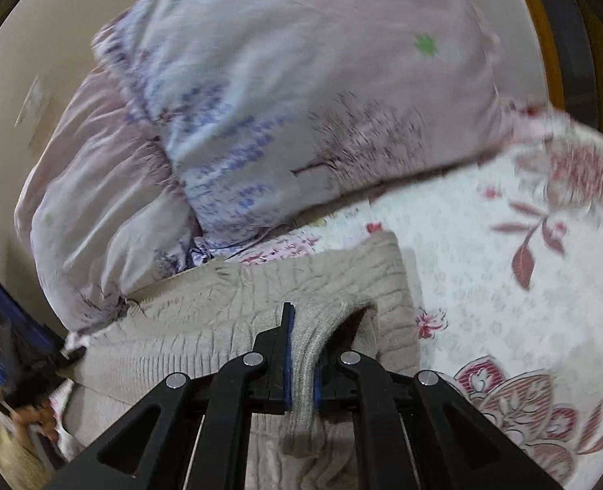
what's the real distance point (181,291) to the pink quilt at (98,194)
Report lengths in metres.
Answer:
0.174 metres.
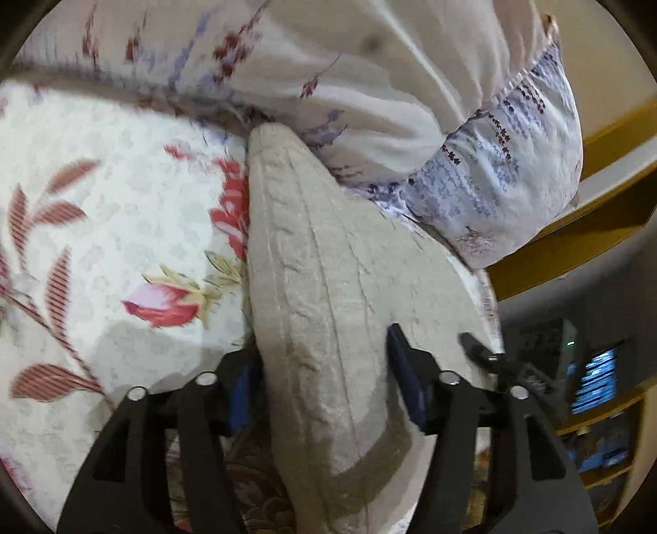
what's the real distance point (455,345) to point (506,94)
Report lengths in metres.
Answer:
0.317 metres.
